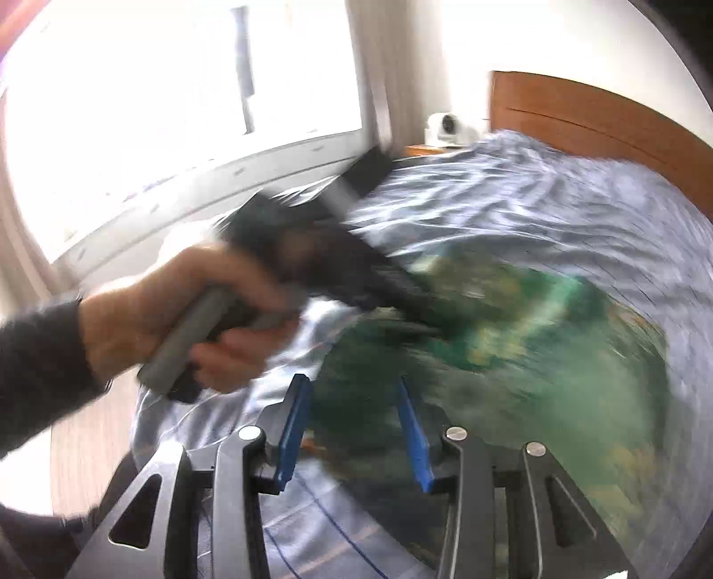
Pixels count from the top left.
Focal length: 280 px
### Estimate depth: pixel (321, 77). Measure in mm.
1726 millimeters

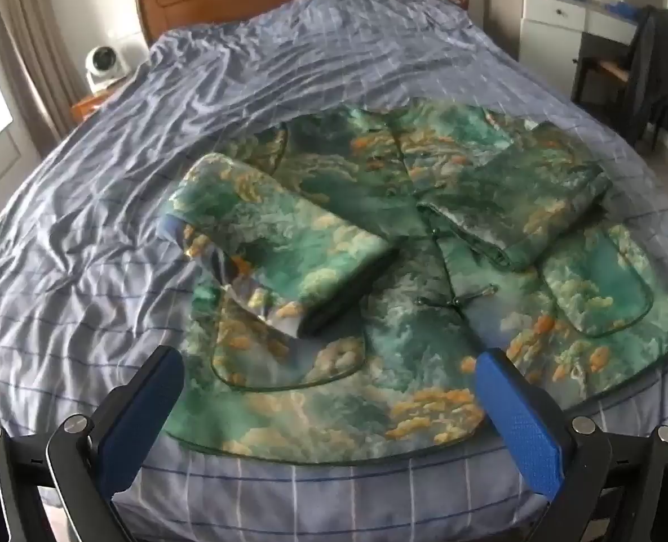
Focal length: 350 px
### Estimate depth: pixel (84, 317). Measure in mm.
363 millimeters

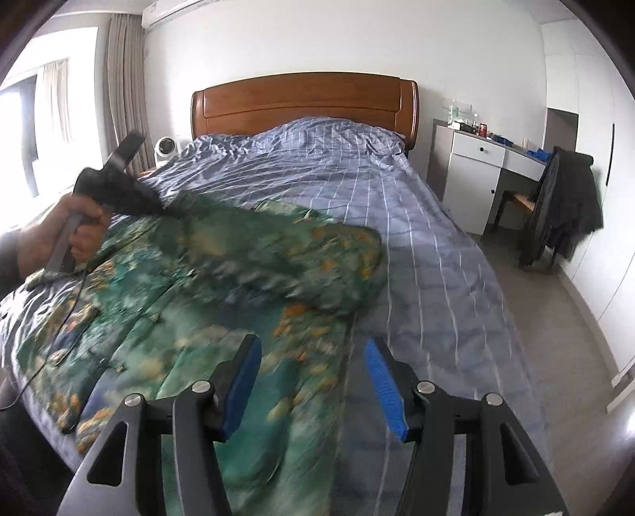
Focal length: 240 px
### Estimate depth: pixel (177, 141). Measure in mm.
1864 millimeters

